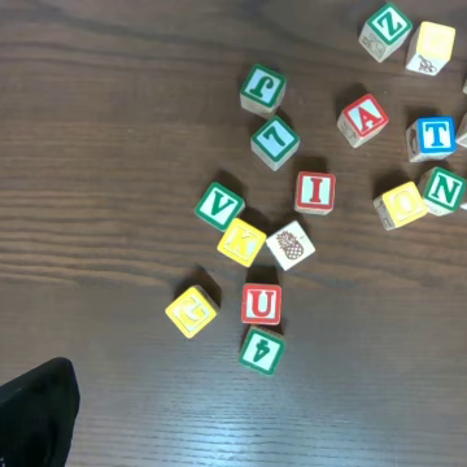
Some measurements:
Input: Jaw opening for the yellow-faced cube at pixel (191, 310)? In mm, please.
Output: About 33 mm.
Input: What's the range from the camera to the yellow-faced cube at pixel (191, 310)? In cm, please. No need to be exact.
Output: The depth is 33 cm.
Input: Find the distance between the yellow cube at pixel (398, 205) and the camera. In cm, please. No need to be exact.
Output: Close to 34 cm.
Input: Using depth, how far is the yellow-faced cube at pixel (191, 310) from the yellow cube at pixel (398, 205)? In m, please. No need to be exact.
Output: ~0.19 m
